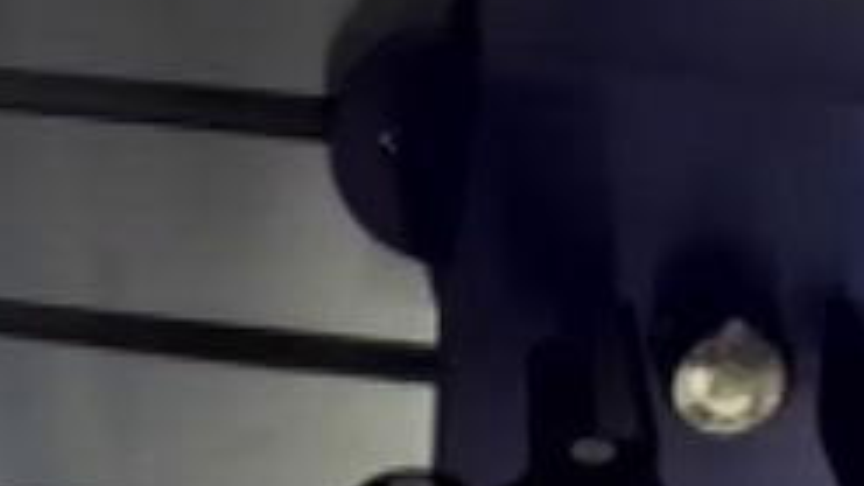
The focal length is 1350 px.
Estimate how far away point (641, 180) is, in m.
0.173
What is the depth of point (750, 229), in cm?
17.6
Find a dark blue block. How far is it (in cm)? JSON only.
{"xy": [746, 152], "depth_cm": 17.2}
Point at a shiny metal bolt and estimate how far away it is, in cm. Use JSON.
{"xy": [729, 386], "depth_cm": 17.9}
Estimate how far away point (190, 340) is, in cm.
27.0
